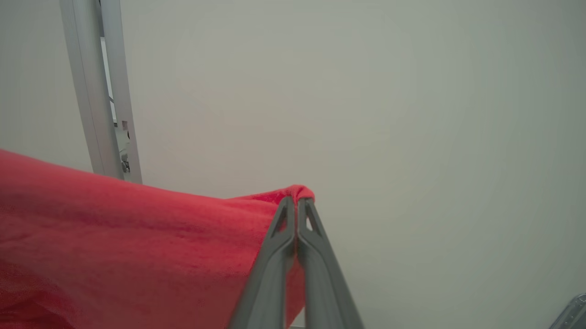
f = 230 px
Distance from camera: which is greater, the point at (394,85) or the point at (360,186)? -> The point at (360,186).
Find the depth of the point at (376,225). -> 0.392 meters.
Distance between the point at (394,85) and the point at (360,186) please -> 0.158 meters.
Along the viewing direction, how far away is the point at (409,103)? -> 0.329 meters.
